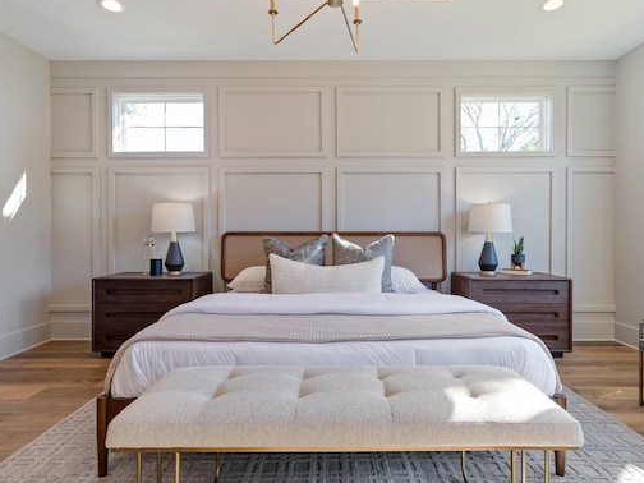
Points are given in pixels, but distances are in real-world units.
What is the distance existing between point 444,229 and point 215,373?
300 centimetres

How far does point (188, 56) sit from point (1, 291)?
257 cm

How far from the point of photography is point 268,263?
3.37 meters

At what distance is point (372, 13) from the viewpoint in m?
3.35

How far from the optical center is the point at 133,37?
376 cm

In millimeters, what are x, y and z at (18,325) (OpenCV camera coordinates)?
(-2624, 724, 3968)

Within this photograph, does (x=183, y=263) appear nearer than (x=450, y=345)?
No

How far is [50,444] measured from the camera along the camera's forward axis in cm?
224

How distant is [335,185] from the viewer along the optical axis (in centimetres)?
427

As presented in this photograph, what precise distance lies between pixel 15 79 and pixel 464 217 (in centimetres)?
416

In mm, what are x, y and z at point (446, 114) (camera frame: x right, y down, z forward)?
(1183, -1205, 4246)

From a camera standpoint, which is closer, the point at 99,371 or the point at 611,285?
the point at 99,371

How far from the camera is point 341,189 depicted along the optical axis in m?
4.26

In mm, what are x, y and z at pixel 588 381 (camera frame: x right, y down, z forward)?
(1845, 968, 3108)

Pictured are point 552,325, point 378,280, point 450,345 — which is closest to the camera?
point 450,345

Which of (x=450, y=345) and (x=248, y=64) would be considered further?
(x=248, y=64)

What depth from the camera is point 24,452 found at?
84.8 inches

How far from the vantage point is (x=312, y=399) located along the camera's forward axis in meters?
1.47

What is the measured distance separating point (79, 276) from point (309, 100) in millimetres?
2759

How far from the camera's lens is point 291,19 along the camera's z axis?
11.5 feet

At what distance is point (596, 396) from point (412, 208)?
213cm

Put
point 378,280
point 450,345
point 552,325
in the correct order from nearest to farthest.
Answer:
point 450,345, point 378,280, point 552,325

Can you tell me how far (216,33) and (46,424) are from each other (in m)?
3.02
